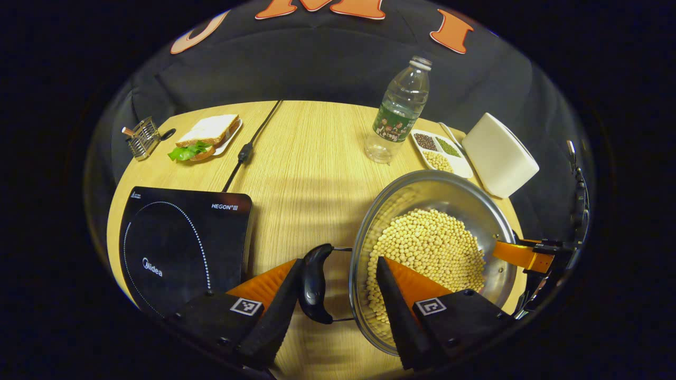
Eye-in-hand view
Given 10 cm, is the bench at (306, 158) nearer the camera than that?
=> No
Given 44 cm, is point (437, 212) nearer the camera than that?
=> Yes
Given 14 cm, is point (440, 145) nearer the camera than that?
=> No
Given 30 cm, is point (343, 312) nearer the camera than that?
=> Yes
